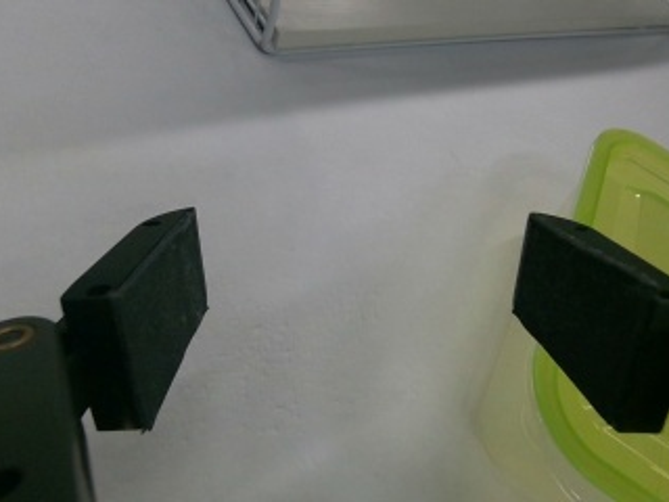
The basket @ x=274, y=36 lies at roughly 22.3 centimeters from the camera.
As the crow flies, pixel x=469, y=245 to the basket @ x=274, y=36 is 13.8 centimeters.
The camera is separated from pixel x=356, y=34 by 24.9 centimeters.
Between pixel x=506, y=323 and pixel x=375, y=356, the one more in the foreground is pixel x=375, y=356.
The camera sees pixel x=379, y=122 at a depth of 22.8 centimeters.
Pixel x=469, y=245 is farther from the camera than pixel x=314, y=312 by 4.0 centimeters.
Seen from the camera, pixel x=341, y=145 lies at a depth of 21.1 centimeters.
